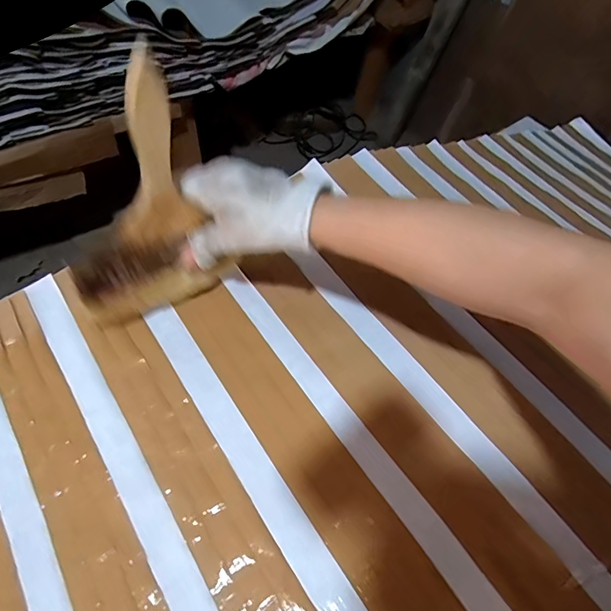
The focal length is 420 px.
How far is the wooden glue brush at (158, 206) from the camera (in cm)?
32.9
